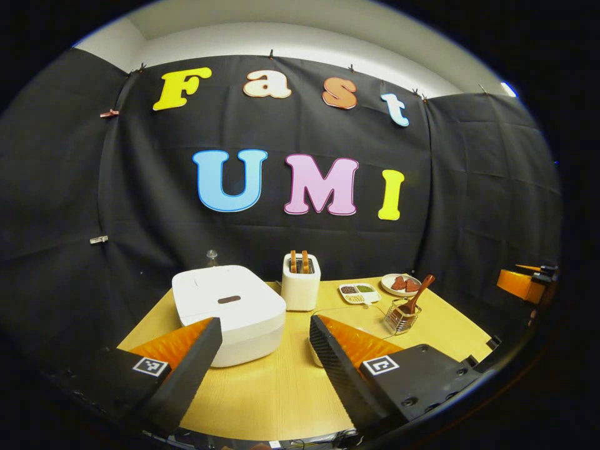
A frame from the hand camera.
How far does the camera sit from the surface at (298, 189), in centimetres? 85.7 centimetres
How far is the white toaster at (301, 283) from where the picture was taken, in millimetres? 597 millimetres
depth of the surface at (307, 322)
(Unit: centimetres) 56.7 centimetres
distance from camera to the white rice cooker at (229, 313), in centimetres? 33.3 centimetres
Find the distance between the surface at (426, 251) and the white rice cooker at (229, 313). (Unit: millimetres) 998 millimetres
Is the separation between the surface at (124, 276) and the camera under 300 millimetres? no
